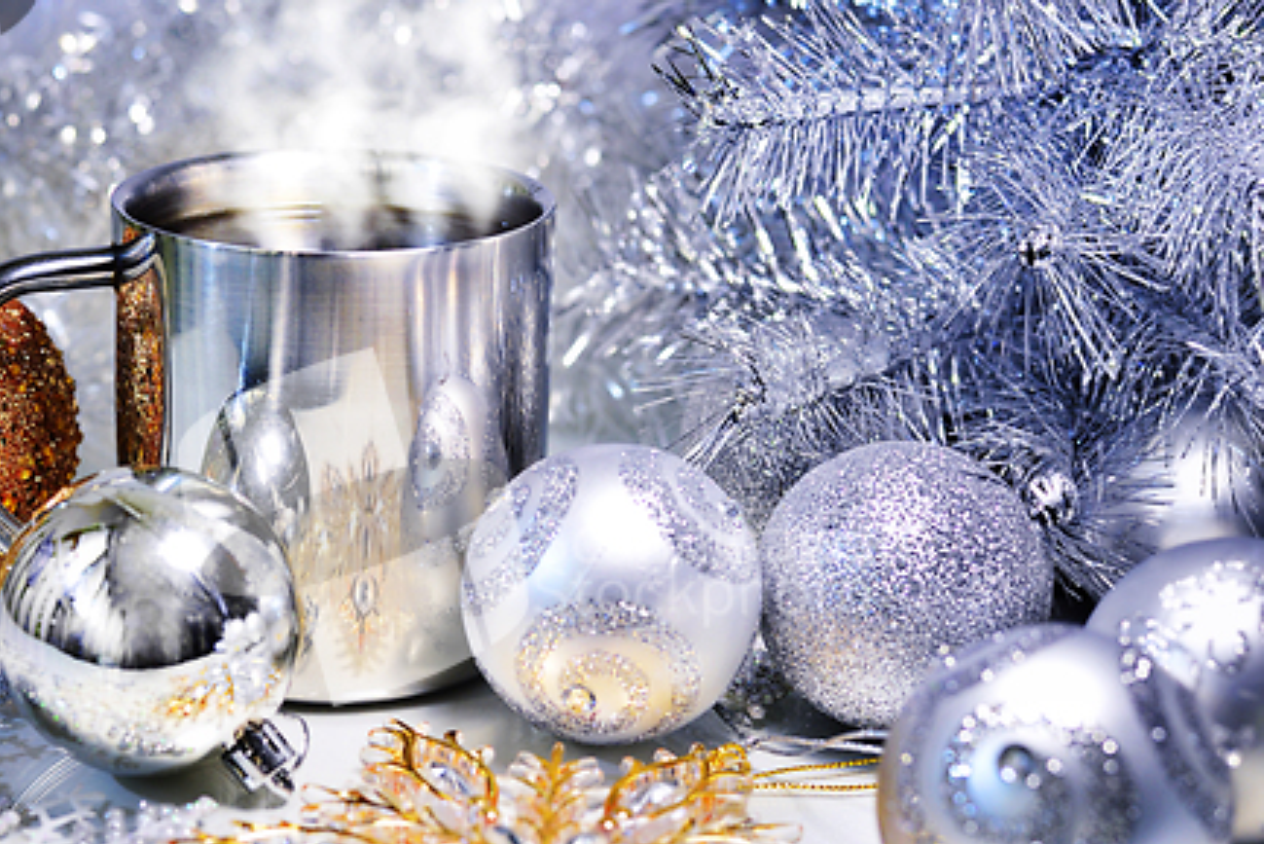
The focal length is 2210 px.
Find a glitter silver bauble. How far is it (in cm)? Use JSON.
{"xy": [1055, 801], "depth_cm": 34.4}
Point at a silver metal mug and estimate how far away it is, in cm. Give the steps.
Location: (316, 375)
Opposite edges: (112, 211), (486, 492)
Apparent span = √((486 - 112)² + (492 - 211)²) = 468 px
Physical span ≈ 9.0 cm
Depth = focal length · physical span / apparent span = 2210 · 9.0 / 468 = 42.5 cm
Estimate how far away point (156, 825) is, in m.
0.39
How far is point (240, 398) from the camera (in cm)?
42.0
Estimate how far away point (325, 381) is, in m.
0.42
